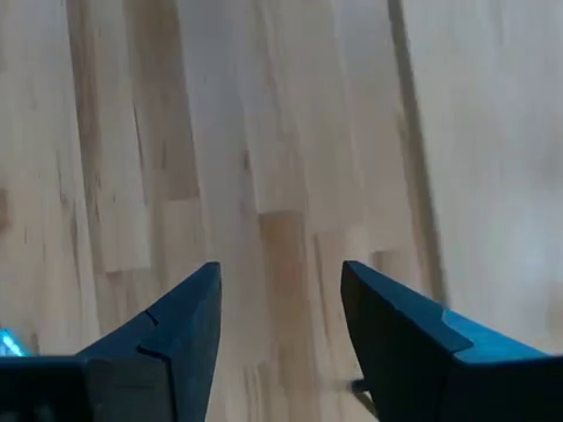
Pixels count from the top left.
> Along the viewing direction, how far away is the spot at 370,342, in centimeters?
8.9 centimeters
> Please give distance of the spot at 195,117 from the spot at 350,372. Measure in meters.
0.243 meters
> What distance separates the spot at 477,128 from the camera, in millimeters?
188 millimeters
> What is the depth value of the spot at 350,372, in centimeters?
31.5 centimeters
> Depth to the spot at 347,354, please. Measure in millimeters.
316 millimeters
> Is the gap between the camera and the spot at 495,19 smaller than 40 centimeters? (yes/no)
yes
